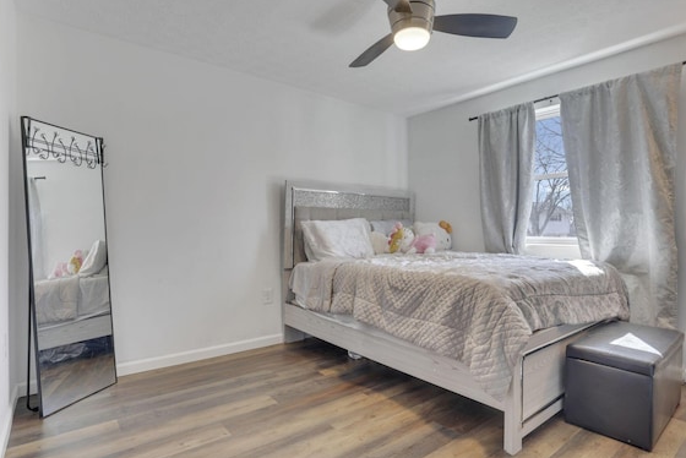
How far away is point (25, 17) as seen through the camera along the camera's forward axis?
8.11 feet

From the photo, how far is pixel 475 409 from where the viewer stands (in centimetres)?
217

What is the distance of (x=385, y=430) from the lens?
196 cm

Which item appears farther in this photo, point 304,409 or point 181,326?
point 181,326

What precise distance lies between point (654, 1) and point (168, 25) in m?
3.03

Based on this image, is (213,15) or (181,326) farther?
(181,326)

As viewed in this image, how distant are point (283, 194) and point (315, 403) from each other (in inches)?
75.5

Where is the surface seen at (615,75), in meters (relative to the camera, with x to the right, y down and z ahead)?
(2.11, -1.19, 2.87)

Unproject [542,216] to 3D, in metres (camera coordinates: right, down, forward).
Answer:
(1.84, -0.12, 3.44)

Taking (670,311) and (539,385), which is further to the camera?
(670,311)

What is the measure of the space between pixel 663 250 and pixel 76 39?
426 centimetres

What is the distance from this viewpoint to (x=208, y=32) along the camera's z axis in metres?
2.66

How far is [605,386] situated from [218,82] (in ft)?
11.1

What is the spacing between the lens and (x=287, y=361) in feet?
9.96

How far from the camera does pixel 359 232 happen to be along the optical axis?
3.56m

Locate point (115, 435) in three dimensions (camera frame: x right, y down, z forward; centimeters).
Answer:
(-116, 106, 195)

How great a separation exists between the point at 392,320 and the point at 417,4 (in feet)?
5.72

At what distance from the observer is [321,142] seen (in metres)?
3.84

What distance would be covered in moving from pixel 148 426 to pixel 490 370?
1.79 metres

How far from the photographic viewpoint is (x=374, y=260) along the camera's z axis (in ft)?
9.92

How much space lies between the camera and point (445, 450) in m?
1.77

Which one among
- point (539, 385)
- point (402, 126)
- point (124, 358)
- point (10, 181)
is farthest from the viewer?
point (402, 126)

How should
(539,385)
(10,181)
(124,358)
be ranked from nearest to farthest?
(539,385) → (10,181) → (124,358)
